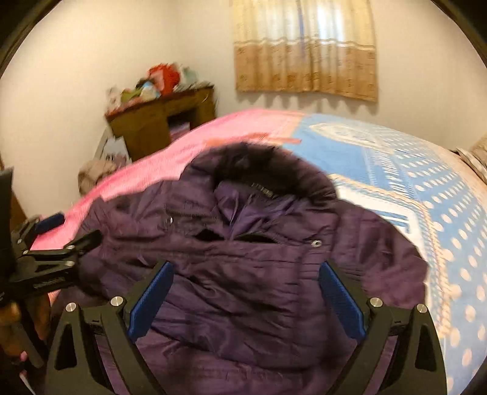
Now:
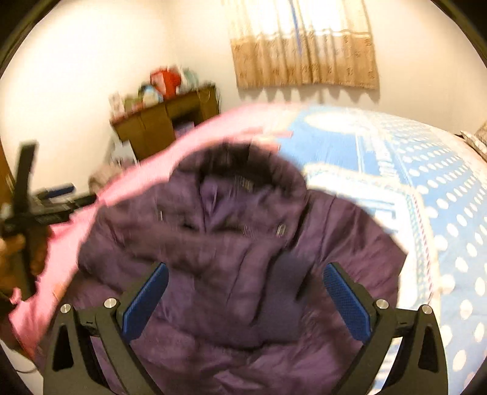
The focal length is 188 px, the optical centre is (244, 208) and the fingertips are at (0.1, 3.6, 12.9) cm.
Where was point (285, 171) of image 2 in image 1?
[317, 178]
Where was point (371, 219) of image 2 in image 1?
[400, 234]
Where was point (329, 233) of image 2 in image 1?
[361, 247]
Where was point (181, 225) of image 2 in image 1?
[198, 232]
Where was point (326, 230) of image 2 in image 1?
[358, 244]
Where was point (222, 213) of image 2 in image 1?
[244, 221]
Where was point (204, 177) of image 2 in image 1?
[220, 180]
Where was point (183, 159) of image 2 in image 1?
[197, 157]
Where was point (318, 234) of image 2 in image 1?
[351, 247]
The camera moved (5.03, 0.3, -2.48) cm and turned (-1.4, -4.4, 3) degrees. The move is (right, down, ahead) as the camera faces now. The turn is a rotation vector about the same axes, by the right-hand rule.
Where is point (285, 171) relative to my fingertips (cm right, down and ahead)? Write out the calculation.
Same point in image 1: (317, 178)
Lens distortion: small
Corrected for the turn = (317, 178) rotated by (1.4, 4.4, -3) degrees = (333, 168)
Disparity in x = 333 - 285 = 48 px
Pixels from centre = 333 - 244 = 89 px
Depth = (focal length * move right - pixels from centre * move ahead) / disparity = (188 * 5.03 - 89 * (-2.48)) / 48 = (945.64 - (-220.72)) / 48 = 1166.36 / 48 = 24.3 cm
Right of the camera: about 5.4 cm
Down from the camera: about -5.0 cm
Offset = (right, down, depth) - fingertips = (5.4, -5.0, 24.3) - (0.1, 3.6, 12.9) = (5.3, -8.6, 11.4) cm
Is that point where the fingertips would close? no
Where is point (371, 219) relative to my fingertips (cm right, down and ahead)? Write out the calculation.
Same point in image 1: (400, 234)
Lens distortion: too large to triangulate
Estimated depth: about 17.5 cm
Right of the camera: about 14.2 cm
Down from the camera: about 1.3 cm
Offset = (right, down, depth) - fingertips = (14.2, 1.3, 17.5) - (0.1, 3.6, 12.9) = (14.1, -2.3, 4.6) cm
Is that point where the fingertips would close? no
